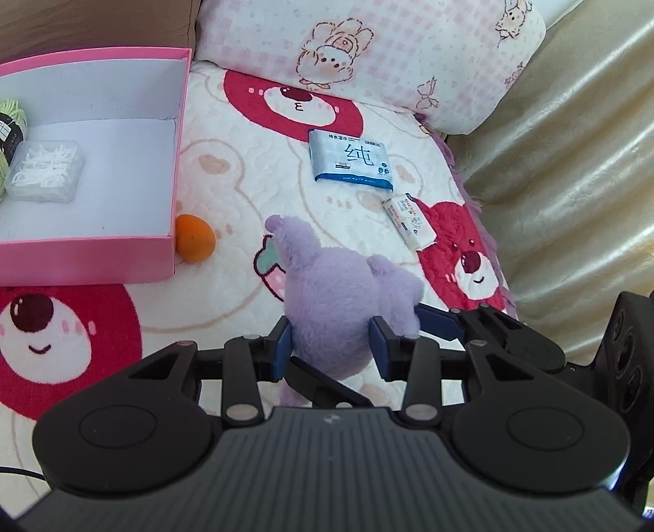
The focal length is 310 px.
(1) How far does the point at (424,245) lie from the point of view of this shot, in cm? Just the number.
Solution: 39.5
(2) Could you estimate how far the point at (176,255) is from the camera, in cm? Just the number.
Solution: 26.9
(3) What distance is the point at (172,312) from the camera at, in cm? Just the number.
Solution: 24.8
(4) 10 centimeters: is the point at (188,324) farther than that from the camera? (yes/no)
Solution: Yes.
